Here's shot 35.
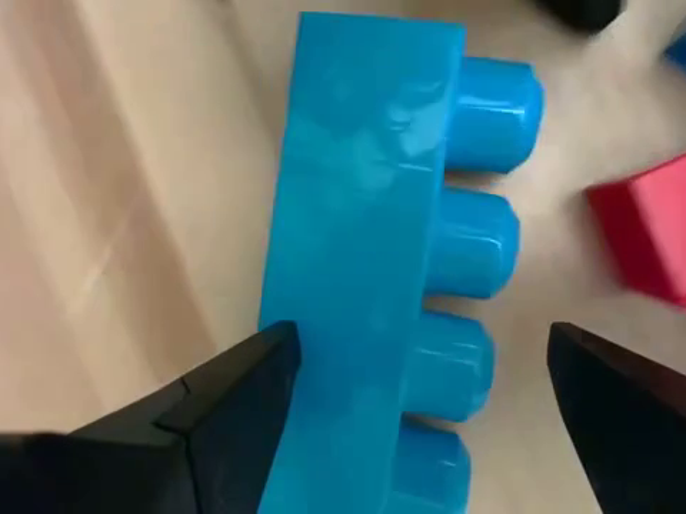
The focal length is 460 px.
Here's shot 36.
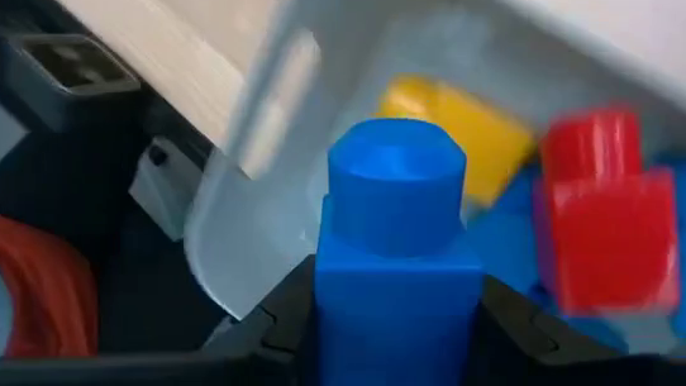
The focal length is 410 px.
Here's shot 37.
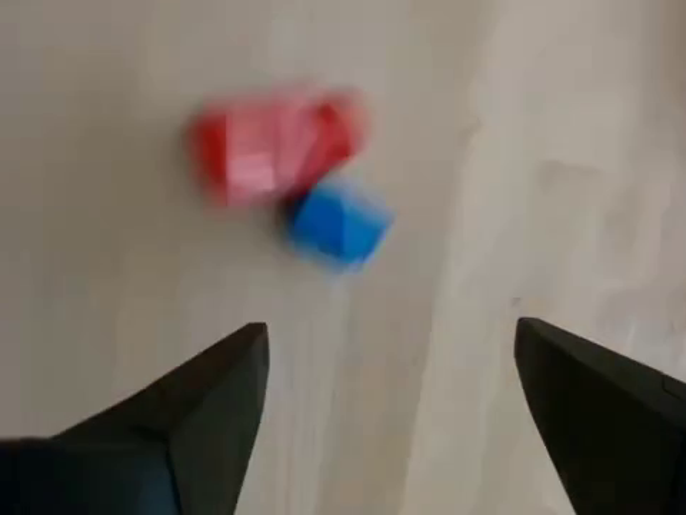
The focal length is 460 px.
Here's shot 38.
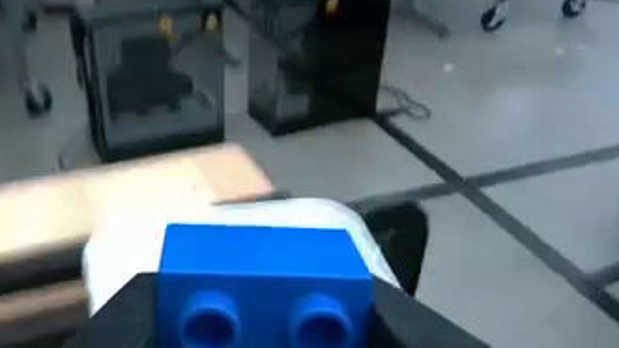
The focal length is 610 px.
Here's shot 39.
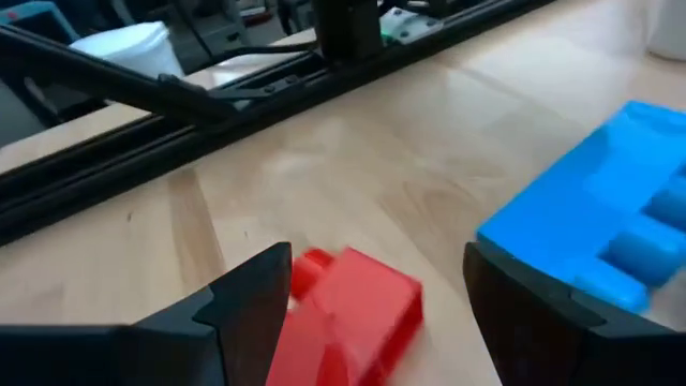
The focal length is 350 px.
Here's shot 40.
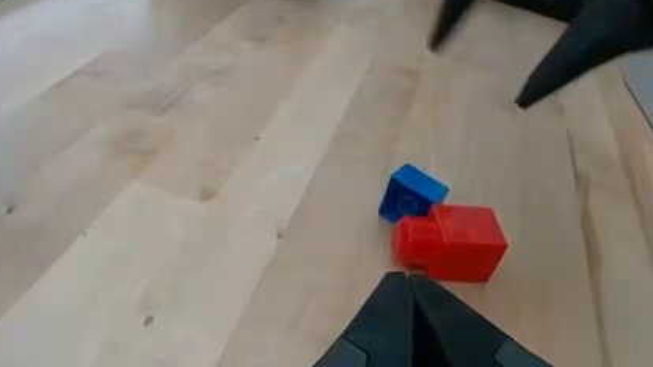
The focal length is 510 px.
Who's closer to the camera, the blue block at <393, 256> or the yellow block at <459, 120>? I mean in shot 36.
blue block
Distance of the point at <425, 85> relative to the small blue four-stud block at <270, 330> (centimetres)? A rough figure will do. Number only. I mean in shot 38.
289
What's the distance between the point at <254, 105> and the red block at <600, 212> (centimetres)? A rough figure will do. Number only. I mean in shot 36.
17
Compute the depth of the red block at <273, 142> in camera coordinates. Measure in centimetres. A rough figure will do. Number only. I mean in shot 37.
16
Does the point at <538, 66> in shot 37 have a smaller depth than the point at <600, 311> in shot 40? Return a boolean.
True
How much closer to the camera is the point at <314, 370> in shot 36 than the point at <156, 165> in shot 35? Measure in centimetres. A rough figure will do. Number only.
7
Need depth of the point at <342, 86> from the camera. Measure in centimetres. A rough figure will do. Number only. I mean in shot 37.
19
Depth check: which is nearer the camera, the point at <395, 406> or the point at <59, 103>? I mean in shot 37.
point at <59, 103>
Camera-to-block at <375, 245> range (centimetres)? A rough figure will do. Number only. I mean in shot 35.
11
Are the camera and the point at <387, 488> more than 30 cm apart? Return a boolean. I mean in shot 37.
False
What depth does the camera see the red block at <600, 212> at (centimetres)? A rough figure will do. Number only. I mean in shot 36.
12
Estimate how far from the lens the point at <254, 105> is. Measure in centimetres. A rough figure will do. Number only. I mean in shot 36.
22
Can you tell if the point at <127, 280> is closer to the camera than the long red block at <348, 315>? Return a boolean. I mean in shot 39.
False
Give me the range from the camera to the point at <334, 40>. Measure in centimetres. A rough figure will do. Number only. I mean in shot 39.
30
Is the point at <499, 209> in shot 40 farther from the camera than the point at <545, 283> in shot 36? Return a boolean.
True
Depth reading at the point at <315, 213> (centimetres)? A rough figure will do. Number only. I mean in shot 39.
22
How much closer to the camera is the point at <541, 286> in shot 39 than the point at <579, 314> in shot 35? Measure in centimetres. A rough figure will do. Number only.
5
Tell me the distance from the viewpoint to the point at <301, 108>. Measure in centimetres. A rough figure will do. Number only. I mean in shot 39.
31
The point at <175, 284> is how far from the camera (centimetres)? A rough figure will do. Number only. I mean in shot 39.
20
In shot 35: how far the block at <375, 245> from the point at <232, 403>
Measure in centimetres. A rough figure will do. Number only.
5
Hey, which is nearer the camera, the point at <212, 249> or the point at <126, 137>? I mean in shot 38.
point at <212, 249>
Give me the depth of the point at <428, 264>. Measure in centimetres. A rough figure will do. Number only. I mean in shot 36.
7
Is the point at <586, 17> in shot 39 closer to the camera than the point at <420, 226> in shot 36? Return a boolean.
False
